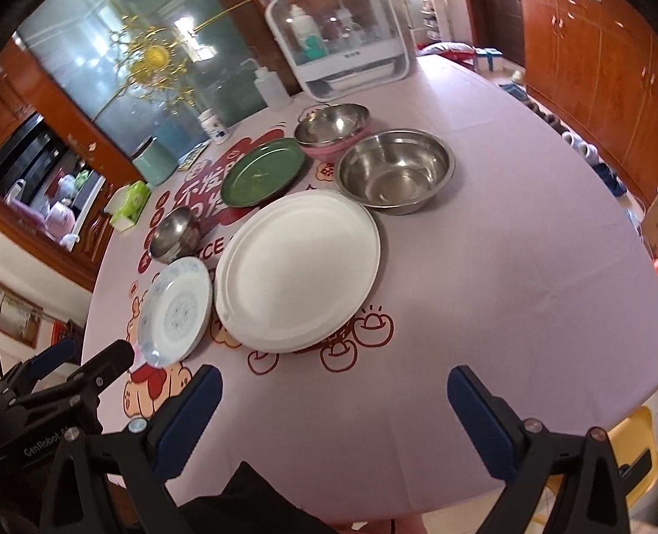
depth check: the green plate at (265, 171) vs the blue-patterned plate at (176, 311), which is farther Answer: The green plate
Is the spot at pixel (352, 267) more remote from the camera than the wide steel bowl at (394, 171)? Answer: Nope
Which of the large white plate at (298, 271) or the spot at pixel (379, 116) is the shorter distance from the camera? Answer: The large white plate at (298, 271)
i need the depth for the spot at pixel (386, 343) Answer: 25.9 centimeters
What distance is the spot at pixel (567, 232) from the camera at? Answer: 23.7 centimeters
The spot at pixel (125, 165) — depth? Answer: 68.8 centimeters
